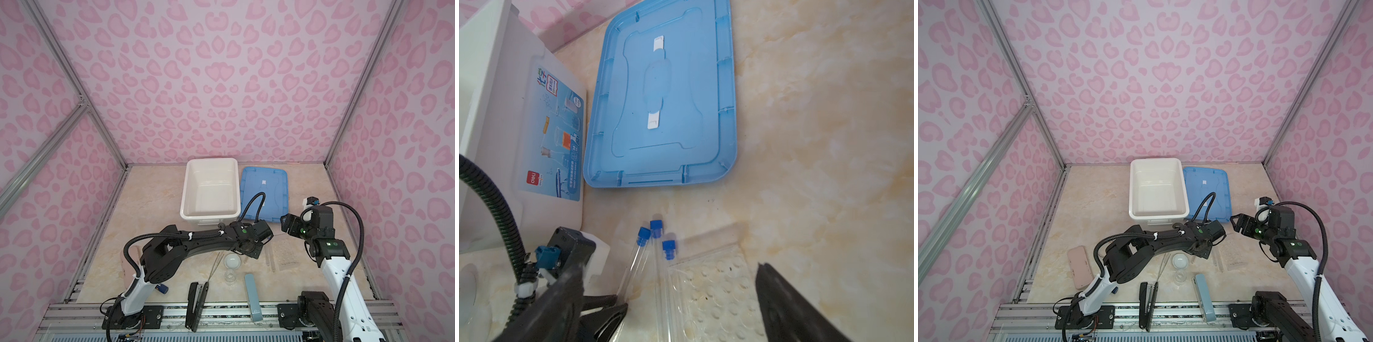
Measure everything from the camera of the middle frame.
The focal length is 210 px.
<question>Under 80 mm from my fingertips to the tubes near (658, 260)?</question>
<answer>no</answer>
